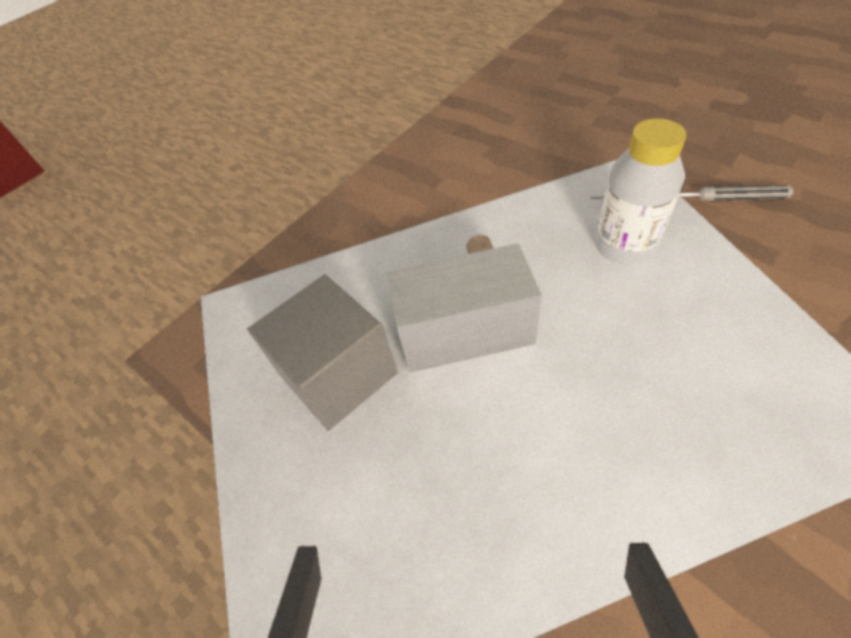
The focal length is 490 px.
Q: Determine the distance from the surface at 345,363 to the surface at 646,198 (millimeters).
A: 215
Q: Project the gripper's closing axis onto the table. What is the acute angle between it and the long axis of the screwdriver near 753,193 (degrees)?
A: 5
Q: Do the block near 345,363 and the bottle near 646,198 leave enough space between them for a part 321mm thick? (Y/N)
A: N
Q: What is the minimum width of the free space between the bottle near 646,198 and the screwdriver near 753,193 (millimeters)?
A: 22
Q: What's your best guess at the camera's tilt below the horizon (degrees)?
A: 53
